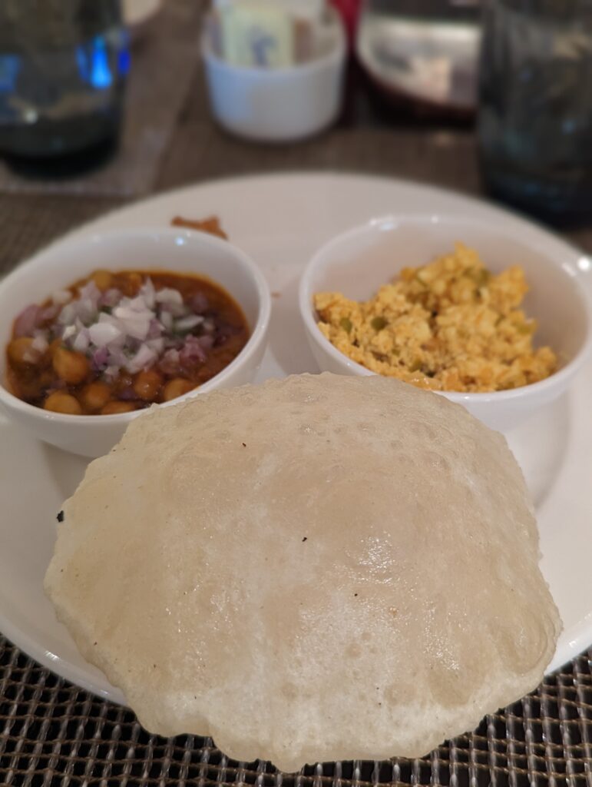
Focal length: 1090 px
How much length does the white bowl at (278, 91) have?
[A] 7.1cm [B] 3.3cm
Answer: A
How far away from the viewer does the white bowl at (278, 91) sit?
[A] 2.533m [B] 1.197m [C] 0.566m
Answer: C
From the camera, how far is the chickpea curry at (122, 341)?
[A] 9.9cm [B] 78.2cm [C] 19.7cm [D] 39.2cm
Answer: D
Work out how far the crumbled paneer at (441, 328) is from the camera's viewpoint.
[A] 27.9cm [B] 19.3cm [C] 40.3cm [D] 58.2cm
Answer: C
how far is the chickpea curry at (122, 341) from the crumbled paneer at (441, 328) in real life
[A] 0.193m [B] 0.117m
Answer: B
